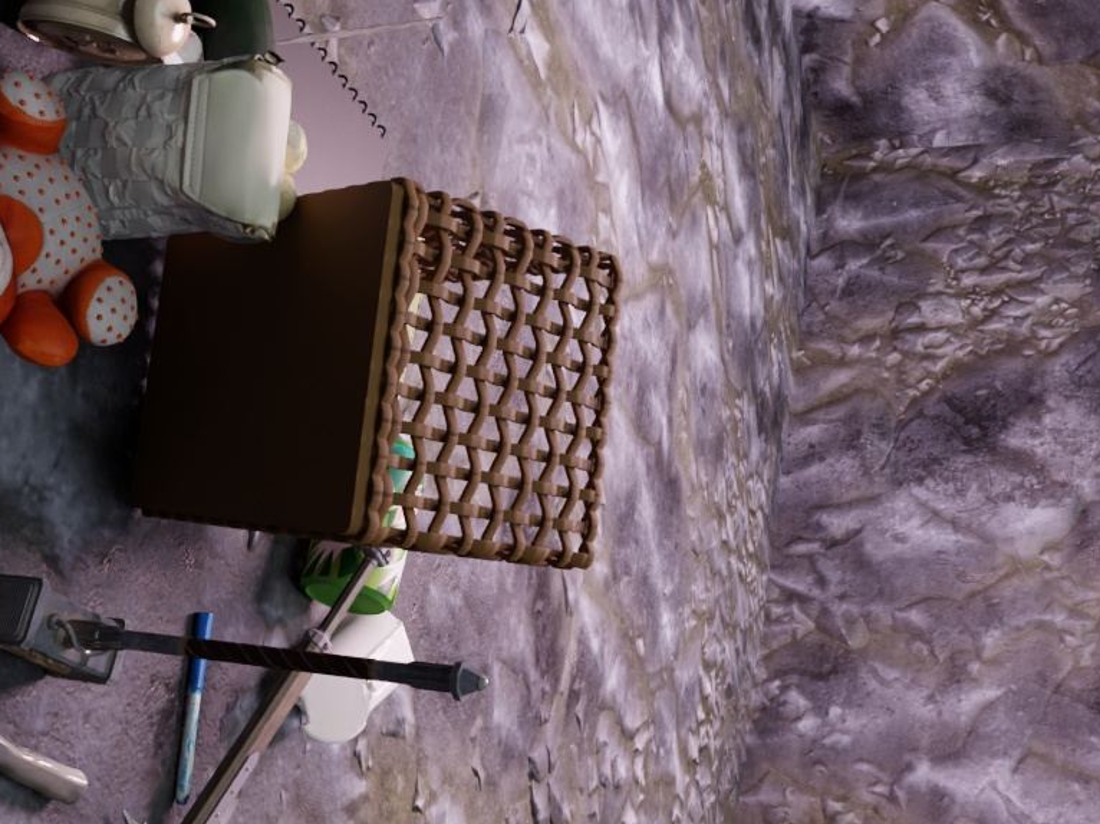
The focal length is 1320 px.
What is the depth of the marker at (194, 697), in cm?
99.0
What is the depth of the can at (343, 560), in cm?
115.1
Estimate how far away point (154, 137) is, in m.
0.774
